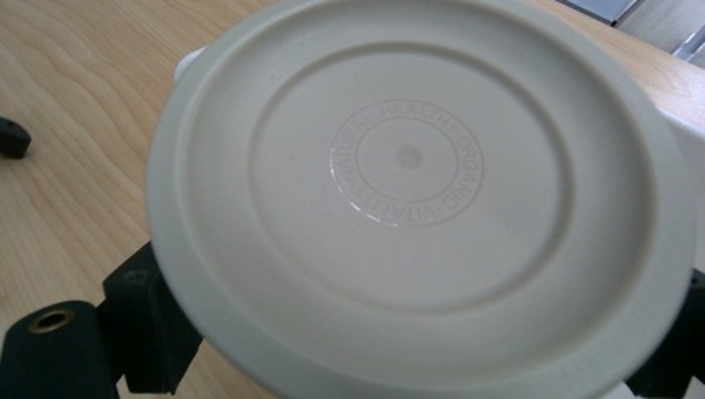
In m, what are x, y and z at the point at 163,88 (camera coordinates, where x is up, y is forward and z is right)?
(0.078, 0.256, -0.134)

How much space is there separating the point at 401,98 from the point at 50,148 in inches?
9.51

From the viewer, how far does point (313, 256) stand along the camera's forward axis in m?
0.071

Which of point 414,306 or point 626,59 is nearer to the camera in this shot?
point 414,306

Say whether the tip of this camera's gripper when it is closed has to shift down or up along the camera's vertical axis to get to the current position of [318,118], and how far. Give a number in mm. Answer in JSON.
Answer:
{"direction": "up", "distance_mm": 25}

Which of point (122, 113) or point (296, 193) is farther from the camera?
point (122, 113)

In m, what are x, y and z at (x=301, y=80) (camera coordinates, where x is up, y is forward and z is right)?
(0.029, 0.087, -0.012)

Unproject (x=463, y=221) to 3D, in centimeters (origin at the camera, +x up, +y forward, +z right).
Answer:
(-0.5, 7.6, 2.3)

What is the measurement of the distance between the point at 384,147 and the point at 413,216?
0.058 ft

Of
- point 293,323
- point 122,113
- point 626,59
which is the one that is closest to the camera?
point 293,323

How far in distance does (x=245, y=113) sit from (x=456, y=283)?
5.8 centimetres

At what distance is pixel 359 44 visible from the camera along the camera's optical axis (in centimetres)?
9.0

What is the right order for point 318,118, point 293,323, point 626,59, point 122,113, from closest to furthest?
point 293,323, point 318,118, point 122,113, point 626,59

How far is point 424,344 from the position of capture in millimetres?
61

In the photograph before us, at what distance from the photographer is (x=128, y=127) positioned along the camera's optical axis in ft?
0.773

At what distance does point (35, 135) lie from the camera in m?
0.228

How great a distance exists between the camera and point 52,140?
0.743ft

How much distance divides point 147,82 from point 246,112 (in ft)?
0.739

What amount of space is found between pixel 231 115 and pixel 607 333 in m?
0.083

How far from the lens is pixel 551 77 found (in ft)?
0.281

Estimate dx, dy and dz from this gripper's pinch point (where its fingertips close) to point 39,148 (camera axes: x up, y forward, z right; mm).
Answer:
(38, 110, -203)

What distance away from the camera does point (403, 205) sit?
0.078 meters

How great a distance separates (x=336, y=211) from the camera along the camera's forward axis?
0.252 ft

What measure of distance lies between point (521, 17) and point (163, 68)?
10.25 inches

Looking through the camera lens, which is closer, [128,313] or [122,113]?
[128,313]

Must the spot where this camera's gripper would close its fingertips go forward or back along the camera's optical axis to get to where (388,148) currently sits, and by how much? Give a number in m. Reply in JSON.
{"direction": "back", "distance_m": 0.030}

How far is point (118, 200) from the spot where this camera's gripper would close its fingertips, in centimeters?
17.0
